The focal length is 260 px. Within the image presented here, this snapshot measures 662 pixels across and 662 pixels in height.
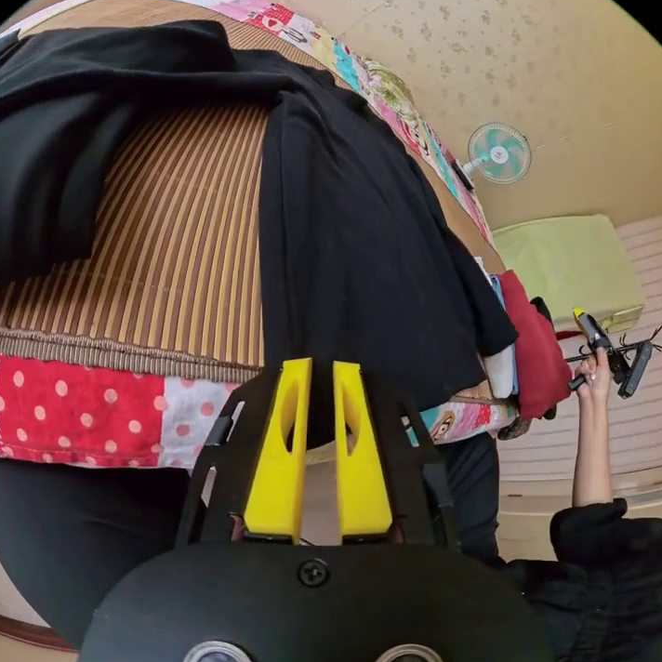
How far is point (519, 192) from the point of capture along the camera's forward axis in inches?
78.73

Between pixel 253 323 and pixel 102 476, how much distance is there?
7.62 inches

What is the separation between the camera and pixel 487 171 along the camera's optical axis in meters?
1.559

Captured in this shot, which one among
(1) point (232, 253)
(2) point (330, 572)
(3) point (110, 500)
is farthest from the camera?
(1) point (232, 253)

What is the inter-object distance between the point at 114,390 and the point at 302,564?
182 millimetres

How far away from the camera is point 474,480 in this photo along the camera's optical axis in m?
0.592

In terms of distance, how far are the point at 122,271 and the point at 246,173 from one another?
19.2 centimetres

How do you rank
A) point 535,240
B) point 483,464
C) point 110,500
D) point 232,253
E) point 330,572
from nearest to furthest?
point 330,572 → point 110,500 → point 232,253 → point 483,464 → point 535,240

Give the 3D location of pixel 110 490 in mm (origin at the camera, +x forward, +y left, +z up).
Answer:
(142, 186, -124)

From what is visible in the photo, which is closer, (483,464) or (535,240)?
(483,464)

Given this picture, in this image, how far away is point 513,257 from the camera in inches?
97.55

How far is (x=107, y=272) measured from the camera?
6.19 inches

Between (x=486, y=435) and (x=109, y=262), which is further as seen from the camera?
(x=486, y=435)

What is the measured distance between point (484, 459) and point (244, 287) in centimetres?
79.2

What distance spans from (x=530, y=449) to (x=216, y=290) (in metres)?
3.776

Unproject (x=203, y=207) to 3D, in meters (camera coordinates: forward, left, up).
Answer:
(0.230, 0.124, 0.125)

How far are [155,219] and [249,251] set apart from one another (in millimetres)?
96

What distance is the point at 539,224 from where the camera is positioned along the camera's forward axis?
2252 mm

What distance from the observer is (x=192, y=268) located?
0.207 m

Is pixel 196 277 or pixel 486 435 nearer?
pixel 196 277

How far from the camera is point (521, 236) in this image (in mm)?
2414

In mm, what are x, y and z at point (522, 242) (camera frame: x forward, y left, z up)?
(2402, -2112, 1056)

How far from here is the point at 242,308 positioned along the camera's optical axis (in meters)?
0.228
